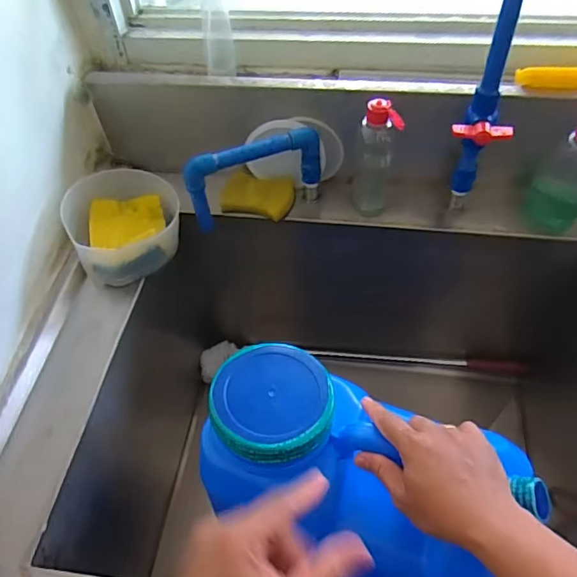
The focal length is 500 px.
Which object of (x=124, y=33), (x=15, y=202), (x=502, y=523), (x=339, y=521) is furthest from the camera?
(x=124, y=33)

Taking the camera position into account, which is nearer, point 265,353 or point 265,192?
point 265,353

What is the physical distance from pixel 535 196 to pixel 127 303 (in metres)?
0.556

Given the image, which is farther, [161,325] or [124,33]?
[161,325]

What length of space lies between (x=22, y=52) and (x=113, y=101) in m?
0.124

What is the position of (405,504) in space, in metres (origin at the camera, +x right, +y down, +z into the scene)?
(0.095, 0.175, 0.402)

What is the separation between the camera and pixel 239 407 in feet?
1.529

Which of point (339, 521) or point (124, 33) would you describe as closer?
point (339, 521)

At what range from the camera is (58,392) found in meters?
0.554

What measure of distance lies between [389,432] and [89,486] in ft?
1.115

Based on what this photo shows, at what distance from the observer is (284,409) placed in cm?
46.7

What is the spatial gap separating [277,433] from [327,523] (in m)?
0.101

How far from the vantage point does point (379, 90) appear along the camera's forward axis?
0.640m

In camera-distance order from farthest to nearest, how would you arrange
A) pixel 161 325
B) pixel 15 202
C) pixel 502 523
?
pixel 161 325
pixel 15 202
pixel 502 523

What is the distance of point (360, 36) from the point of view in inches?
27.02

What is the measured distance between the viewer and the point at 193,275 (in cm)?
92.4

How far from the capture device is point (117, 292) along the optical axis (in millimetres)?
648

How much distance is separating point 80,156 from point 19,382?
342mm

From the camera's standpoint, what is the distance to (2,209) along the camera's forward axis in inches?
21.31

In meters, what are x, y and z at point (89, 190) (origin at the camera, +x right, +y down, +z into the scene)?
(-0.258, -0.127, 0.646)

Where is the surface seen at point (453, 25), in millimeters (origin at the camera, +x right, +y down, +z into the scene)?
(225, -359, 679)

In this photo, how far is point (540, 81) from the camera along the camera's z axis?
23.79 inches

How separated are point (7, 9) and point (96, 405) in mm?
437
